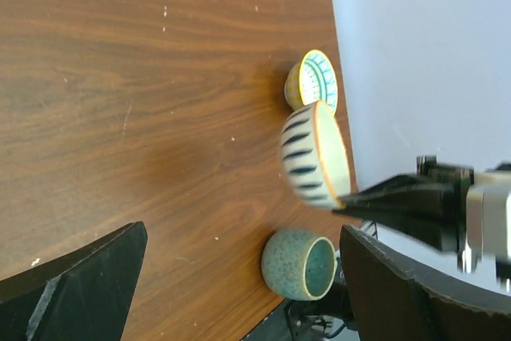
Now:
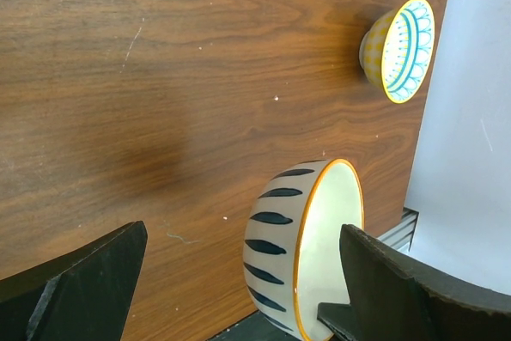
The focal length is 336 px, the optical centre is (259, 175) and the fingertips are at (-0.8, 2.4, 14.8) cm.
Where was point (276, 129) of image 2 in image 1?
[238, 162]
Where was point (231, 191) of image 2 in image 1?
[216, 215]
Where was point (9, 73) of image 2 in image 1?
[53, 150]
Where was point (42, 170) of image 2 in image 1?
[79, 216]
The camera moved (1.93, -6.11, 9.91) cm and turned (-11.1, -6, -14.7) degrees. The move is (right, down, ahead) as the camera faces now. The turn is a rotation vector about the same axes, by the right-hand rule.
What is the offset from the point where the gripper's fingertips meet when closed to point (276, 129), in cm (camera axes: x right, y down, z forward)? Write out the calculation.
Match in image 1: (238, 162)
Lens distortion: small
Corrected for the turn = (238, 162) rotated by (11.1, 6, 14.7) degrees = (285, 96)
Parallax in y = 96 - 129 = -33 px
Pixels from centre = 96 - 175 = -79 px
Depth = (focal length × move down - pixels from centre × move ahead) / parallax = (336 × (-6.11) - (-79) × 9.91) / (-33) = (-2052.96 - (-782.89)) / (-33) = -1270.07 / (-33) = 38.5 cm
Right of the camera = (x - centre x) × depth / focal length = (276 - 259) × 38.5 / 336 = 1.9 cm
Down from the camera = (y - centre y) × depth / focal length = (129 - 175) × 38.5 / 336 = -5.3 cm
Offset = (right, down, depth) - fingertips = (1.9, -5.3, 38.5) - (-0.8, 2.4, 14.8) = (2.7, -7.7, 23.7) cm
If I closed now, would that point be between the fingertips? no
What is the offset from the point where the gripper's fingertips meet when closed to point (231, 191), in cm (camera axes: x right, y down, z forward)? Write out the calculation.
Match in image 1: (216, 215)
Lens distortion: small
Corrected for the turn = (216, 215) rotated by (11.1, 6, 14.7) degrees = (251, 143)
Parallax in y = 143 - 191 = -48 px
Pixels from centre = 143 - 175 = -32 px
Depth = (focal length × move down - pixels from centre × move ahead) / parallax = (336 × (-6.11) - (-32) × 9.91) / (-48) = (-2052.96 - (-317.12)) / (-48) = -1735.84 / (-48) = 36.2 cm
Right of the camera = (x - centre x) × depth / focal length = (231 - 259) × 36.2 / 336 = -3.0 cm
Down from the camera = (y - centre y) × depth / focal length = (191 - 175) × 36.2 / 336 = 1.7 cm
Offset = (right, down, depth) - fingertips = (-3.0, 1.7, 36.2) - (-0.8, 2.4, 14.8) = (-2.2, -0.7, 21.4) cm
If I closed now, would that point be between the fingertips? no
